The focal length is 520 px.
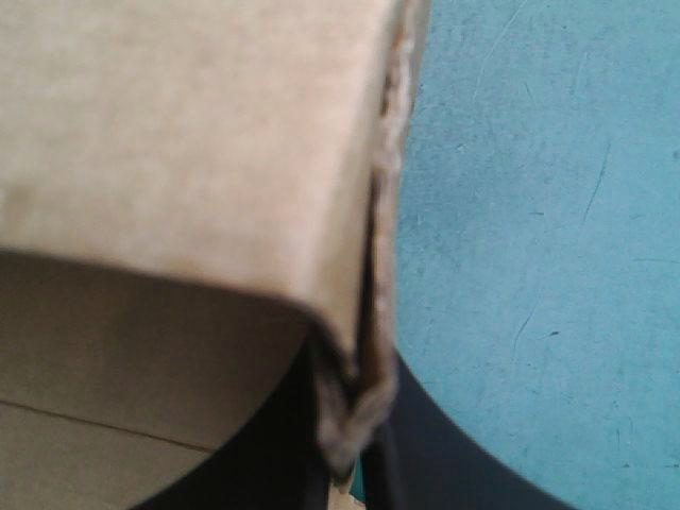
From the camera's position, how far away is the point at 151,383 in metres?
0.239

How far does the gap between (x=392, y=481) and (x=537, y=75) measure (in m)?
0.254

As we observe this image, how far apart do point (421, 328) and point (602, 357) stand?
7.9 centimetres

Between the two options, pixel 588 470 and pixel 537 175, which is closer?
pixel 588 470

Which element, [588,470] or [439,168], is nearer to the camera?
[588,470]

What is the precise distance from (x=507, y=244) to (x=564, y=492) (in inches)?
4.19

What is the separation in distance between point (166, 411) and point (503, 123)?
0.692 feet

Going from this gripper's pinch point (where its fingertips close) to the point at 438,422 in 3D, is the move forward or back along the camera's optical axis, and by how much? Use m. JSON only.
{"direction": "back", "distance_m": 0.041}

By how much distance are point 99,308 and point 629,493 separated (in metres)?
0.245

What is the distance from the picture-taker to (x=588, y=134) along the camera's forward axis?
0.860 ft

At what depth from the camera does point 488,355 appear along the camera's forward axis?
0.771 feet

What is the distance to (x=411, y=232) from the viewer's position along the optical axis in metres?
0.253

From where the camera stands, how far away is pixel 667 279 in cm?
24.1

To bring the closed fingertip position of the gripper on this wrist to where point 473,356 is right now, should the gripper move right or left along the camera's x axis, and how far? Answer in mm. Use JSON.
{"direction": "right", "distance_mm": 59}

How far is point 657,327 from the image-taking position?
23.5 cm

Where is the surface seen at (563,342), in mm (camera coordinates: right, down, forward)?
(100, 50, 235)

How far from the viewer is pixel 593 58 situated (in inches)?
10.77

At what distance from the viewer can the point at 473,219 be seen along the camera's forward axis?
0.253m

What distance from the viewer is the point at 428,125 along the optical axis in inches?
10.54

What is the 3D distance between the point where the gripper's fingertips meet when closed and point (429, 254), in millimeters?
135

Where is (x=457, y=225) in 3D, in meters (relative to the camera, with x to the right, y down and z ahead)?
(0.057, -0.002, 0.252)

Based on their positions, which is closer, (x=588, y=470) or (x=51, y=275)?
(x=588, y=470)

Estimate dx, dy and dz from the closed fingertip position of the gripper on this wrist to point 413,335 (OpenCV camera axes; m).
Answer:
(0.033, 0.016, 0.117)

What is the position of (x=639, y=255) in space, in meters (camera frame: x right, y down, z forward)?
(0.138, 0.012, 0.244)

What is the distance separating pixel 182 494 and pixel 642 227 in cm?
24.8
